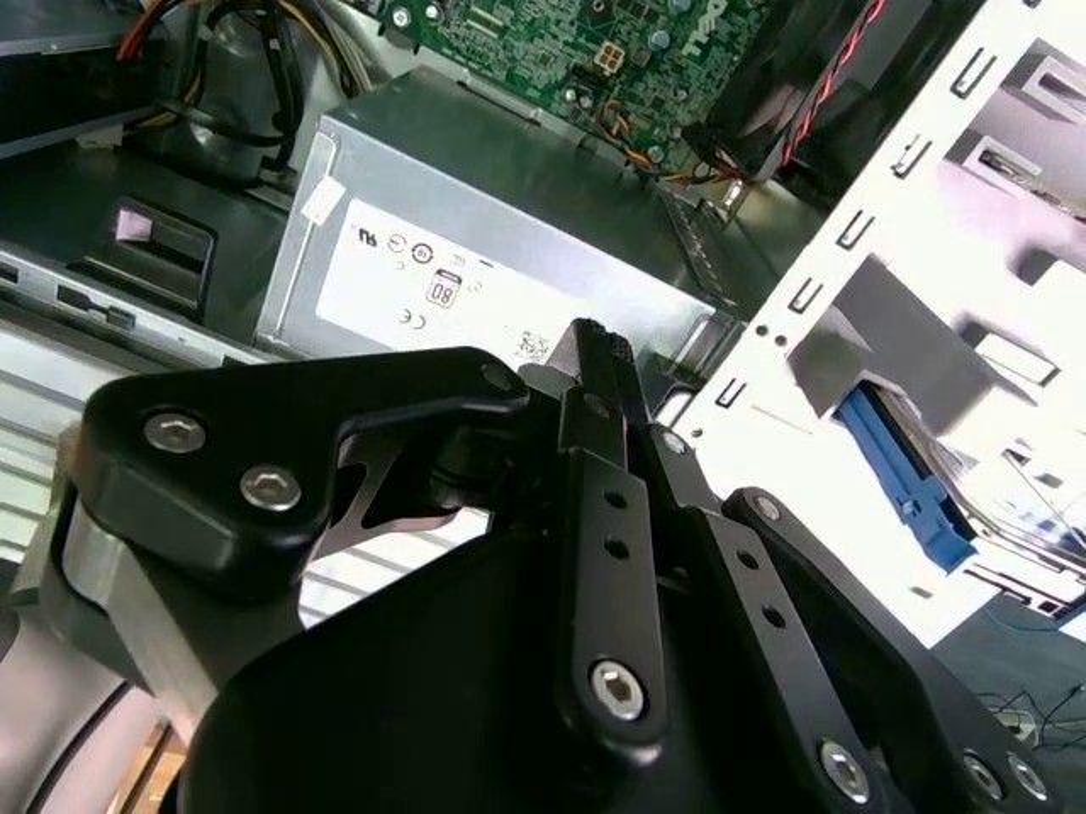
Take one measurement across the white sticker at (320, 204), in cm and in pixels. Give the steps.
Physical span ≈ 1.5 cm
Edges: (310, 219), (337, 180)
Span in the image = √((337 − 310)² + (219 − 180)²) = 47 px
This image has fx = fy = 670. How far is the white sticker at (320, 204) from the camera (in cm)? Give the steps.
Depth = focal length × physical span / span in the image = 670 × 1.5 / 47 = 21.4 cm
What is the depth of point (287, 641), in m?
0.064
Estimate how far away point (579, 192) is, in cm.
26.0
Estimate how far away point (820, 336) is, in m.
0.385
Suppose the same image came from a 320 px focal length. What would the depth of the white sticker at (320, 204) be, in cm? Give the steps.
Depth = focal length × physical span / span in the image = 320 × 1.5 / 47 = 10.2 cm
